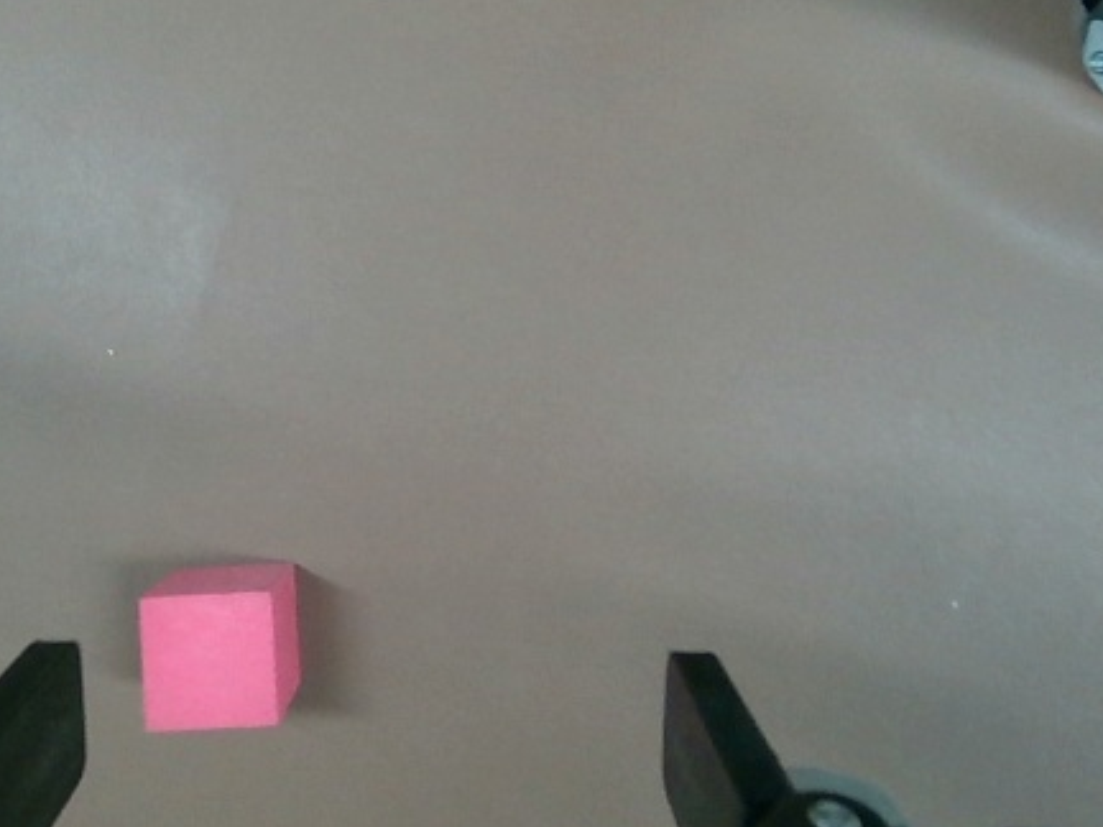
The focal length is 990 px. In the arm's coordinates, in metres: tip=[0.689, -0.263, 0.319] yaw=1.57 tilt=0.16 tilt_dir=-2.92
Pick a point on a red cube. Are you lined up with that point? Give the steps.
Red cube: at (220, 644)
Where the gripper would land: (443, 502)
Error right in the image ≈ -0.097 m
Error up in the image ≈ -0.054 m
Image right, in the arm's axes = (cos(yaw), sin(yaw)) = (cos(1.57), sin(1.57)) = (0.001, 1.000)
Image up, in the arm's axes = (-sin(yaw), cos(yaw)) = (-1.000, 0.001)
Move = error right × image right + error up × image up = -0.097 × (0.001, 1.000) + (-0.054) × (-1.000, 0.001) = (0.054, -0.097) m
New position = tip + move = (0.689, -0.263) + (0.054, -0.097) = (0.743, -0.360) m
Length of the move = √(0.054² + (-0.097)²) = 0.111 m
Lined up (within 0.02 m)? 0.111 ≥ 0.02, so no
